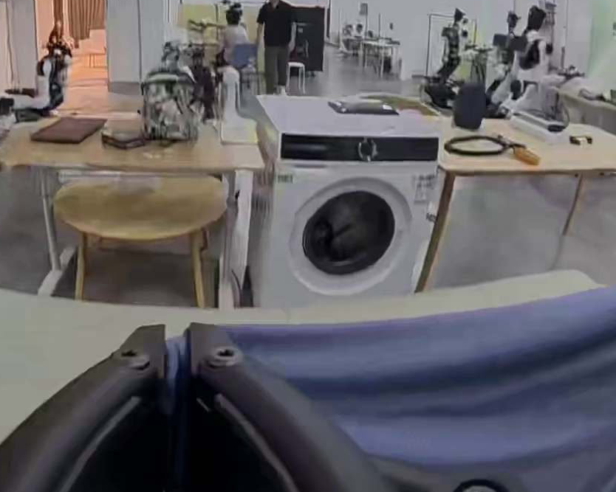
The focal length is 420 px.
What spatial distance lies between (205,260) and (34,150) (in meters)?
1.005

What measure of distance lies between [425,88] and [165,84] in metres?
5.947

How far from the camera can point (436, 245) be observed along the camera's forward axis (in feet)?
5.750

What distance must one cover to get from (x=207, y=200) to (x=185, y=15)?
20.801 feet

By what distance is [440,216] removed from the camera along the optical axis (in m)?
1.700

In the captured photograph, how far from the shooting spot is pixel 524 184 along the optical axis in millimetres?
3785

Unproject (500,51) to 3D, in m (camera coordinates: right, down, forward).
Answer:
(2.655, -2.260, 4.845)

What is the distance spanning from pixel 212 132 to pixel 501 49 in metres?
4.700

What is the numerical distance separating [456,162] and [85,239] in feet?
4.856

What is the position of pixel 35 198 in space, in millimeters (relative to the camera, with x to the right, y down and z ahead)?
(-1800, -255, 2384)

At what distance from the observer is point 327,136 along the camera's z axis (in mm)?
1334

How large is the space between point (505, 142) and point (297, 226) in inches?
41.94

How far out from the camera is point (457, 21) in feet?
19.375

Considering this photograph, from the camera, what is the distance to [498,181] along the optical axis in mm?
3798

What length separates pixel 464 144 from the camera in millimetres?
1742

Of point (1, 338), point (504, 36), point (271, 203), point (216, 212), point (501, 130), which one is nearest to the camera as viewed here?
point (1, 338)

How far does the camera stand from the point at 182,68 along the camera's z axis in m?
1.411

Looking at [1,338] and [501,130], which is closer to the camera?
[1,338]

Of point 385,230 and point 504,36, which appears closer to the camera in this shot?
point 385,230

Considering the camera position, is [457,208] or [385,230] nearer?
[385,230]

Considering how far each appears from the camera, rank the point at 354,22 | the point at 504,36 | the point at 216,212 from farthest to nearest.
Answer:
the point at 354,22, the point at 504,36, the point at 216,212

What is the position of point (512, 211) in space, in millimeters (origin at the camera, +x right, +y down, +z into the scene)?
(1648, -186, 3218)

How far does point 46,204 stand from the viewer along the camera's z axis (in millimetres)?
1500
